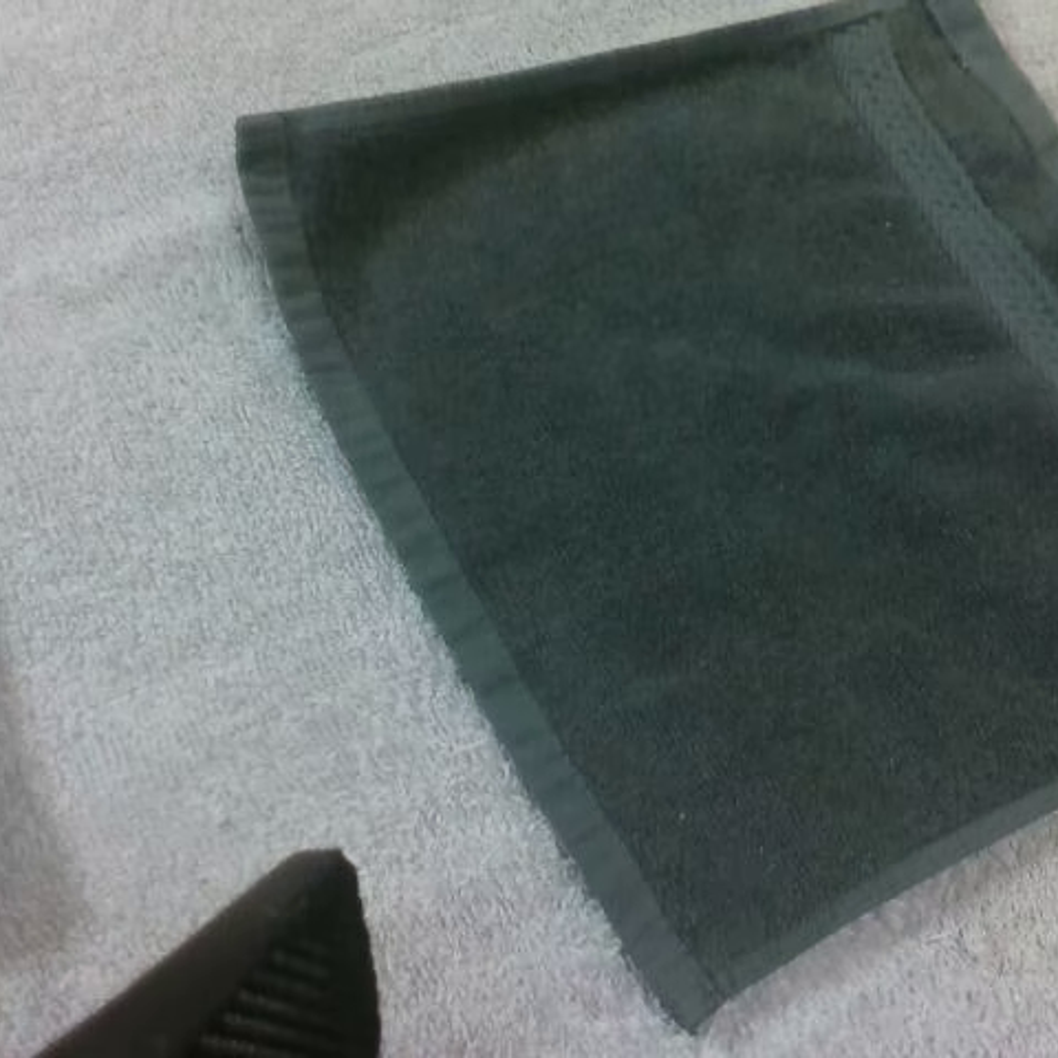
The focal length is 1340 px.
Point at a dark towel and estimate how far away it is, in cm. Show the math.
Pixel: (827, 479)
Opposite edges: (592, 60), (1038, 814)
Span in pixels = √((1038 − 592)² + (814 − 60)²) = 876 px
Real span ≈ 26.8 cm
Depth = focal length × real span ÷ span in pixels = 1340 × 26.8 ÷ 876 = 41.0 cm
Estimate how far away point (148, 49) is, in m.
0.40
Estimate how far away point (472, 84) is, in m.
0.42
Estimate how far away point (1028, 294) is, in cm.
42.6
